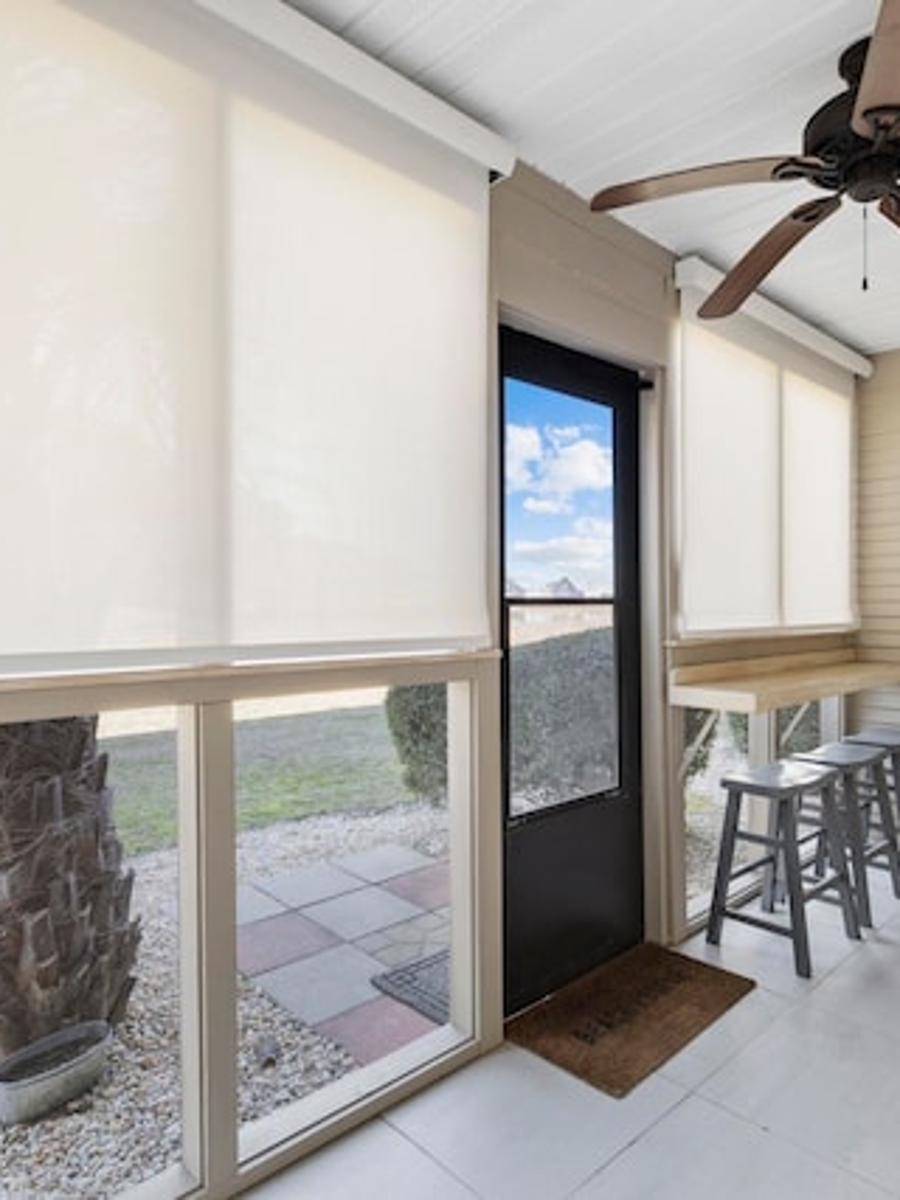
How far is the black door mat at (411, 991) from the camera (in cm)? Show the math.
Endpoints: (370, 981), (450, 981)
Physical size ≈ 27.1 cm
Apparent size = 450 - 370 = 80 px
Focal length ≈ 770 px
Distance from the camera = focal length · physical size / apparent size = 770 · 27.1 / 80 = 260.8 cm
